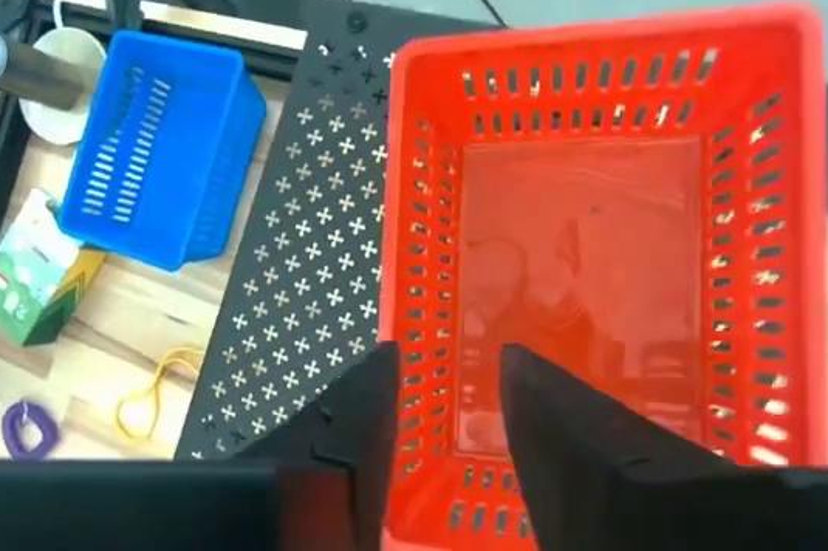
- Estimate how far the blue basket at pixel (178, 107) lies from the small green printed cardboard box at pixel (41, 270) in the physical scene.
A: 12 cm
B: 17 cm
- B
- Give me the width of the blue basket at pixel (178, 107), please.
A: 12 cm
B: 8 cm
- A
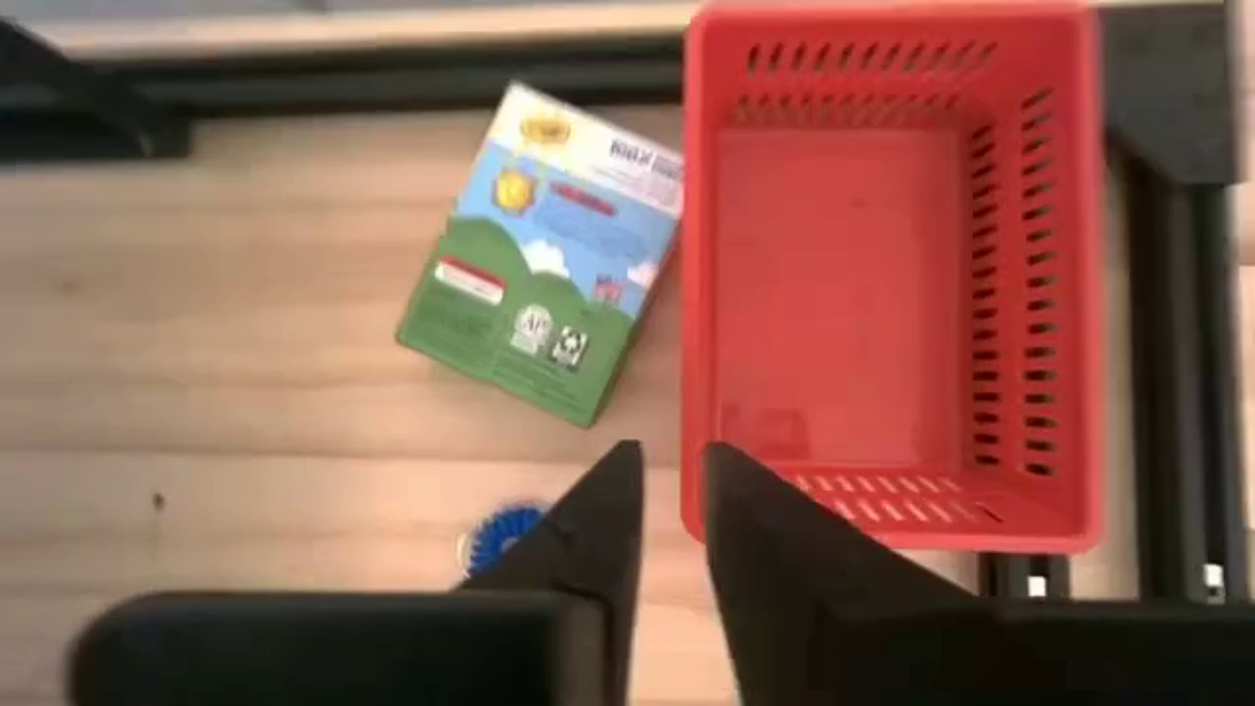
- Estimate how far the red basket at pixel (895, 126) lies from the small green printed cardboard box at pixel (530, 301) in the physical scene.
A: 14 cm
B: 2 cm
C: 7 cm
D: 4 cm
- A
- Give me the width of the small green printed cardboard box, please.
A: 4 cm
B: 7 cm
C: 2 cm
D: 1 cm
- B
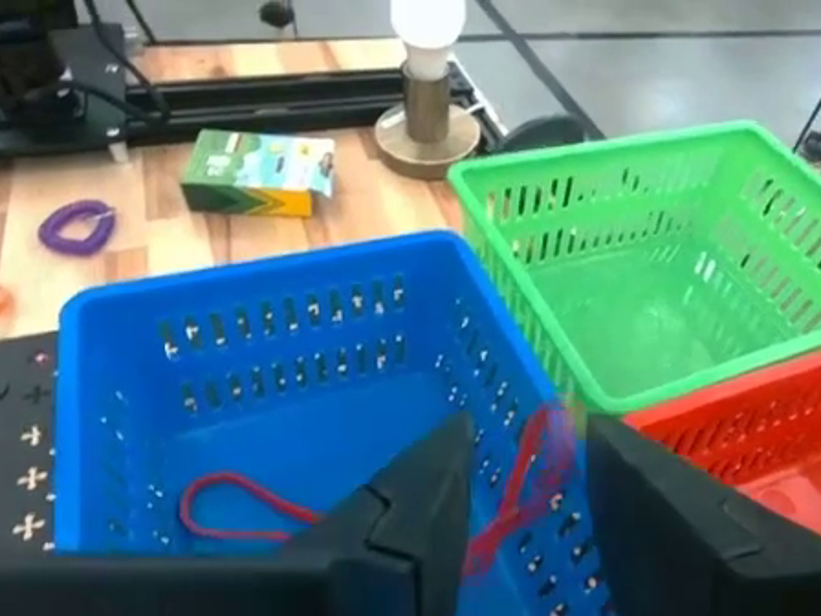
- Estimate how far the small green printed cardboard box at pixel (257, 175) lies from the blue basket at pixel (270, 369) in the physical scene.
A: 32 cm
B: 19 cm
- A
